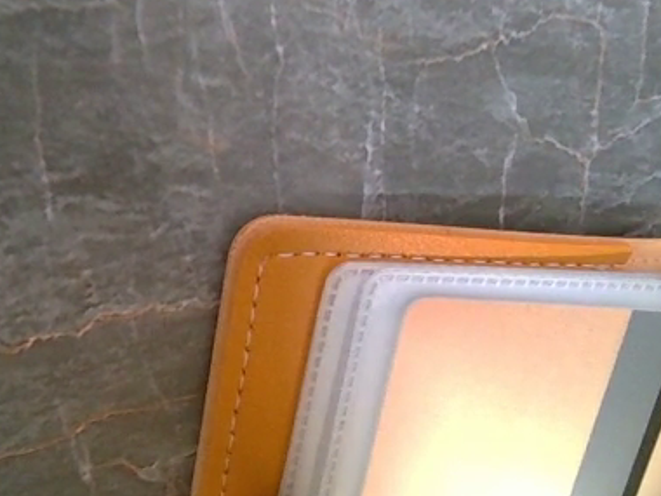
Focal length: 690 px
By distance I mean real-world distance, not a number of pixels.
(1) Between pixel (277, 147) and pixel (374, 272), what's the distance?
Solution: 1.9 centimeters
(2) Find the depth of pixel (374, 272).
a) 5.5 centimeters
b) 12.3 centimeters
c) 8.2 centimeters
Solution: c
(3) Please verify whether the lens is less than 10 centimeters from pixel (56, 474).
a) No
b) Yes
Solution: b
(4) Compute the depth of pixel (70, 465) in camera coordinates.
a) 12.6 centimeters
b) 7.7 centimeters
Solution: b
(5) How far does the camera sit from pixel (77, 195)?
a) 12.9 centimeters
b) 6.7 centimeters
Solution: b
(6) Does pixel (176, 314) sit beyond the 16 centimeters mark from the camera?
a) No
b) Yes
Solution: a
